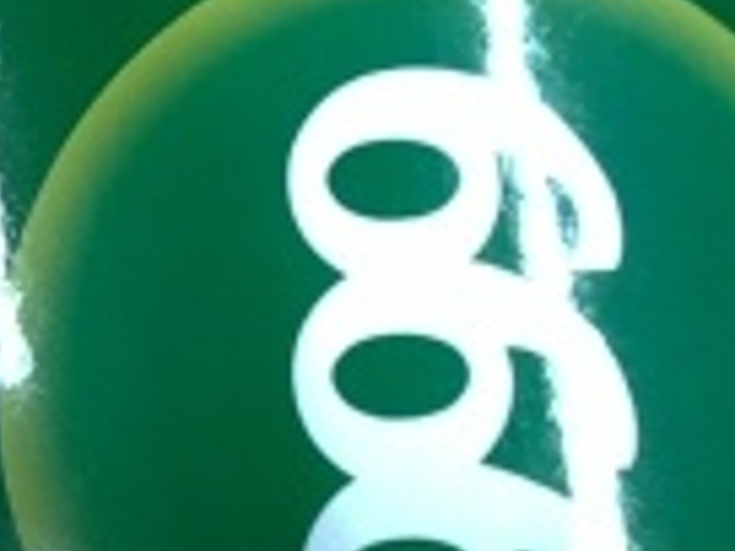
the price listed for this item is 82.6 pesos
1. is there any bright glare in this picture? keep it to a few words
yes, in bright streaks
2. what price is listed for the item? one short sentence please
the listed price is 82.6 pesos.
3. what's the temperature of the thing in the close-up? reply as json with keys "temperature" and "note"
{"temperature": null, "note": "can't tell from a photo"}
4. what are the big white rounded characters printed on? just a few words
a shiny green surface
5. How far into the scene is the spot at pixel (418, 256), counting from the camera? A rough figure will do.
74 millimetres
